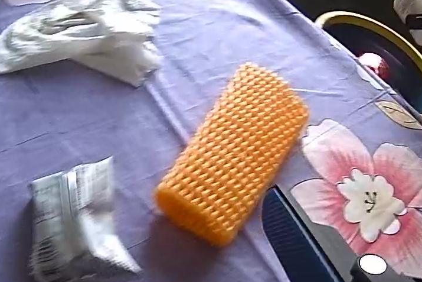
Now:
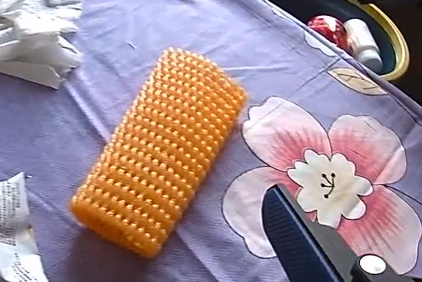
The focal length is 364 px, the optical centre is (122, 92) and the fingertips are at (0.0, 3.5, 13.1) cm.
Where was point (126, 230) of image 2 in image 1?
[206, 218]
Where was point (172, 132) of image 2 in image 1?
[248, 137]
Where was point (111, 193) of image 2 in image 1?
[196, 184]
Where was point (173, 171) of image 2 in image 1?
[249, 171]
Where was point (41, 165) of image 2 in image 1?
[121, 154]
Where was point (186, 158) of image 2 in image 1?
[259, 161]
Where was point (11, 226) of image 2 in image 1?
[99, 205]
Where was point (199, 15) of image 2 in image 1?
[266, 37]
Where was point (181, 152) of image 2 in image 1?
[256, 155]
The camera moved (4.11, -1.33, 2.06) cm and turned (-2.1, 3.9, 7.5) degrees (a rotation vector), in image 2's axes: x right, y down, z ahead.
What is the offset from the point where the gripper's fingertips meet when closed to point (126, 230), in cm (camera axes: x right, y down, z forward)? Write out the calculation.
In image 1: (206, 218)
Lens distortion: too large to triangulate
Depth by eye ~ 17.6 cm
Right of the camera ~ 0.2 cm
Down from the camera ~ 7.0 cm
From the fingertips = (right, down, depth) - fingertips = (0.2, 7.0, 17.6) - (0.0, 3.5, 13.1) = (0.2, 3.5, 4.5) cm
Between the fingers? no
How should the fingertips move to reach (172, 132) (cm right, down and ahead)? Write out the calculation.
In image 1: (248, 137)
Lens distortion: too large to triangulate
Depth by eye ~ 21.7 cm
Right of the camera = (x - centre x) * depth / focal length = (172 - 122) * 21.7 / 364 = 3.0 cm
Down from the camera = (y - centre y) * depth / focal length = (132 - 92) * 21.7 / 364 = 2.4 cm
From the fingertips = (right, down, depth) - fingertips = (3.0, 2.4, 21.7) - (0.0, 3.5, 13.1) = (3.0, -1.1, 8.6) cm
Between the fingers? no
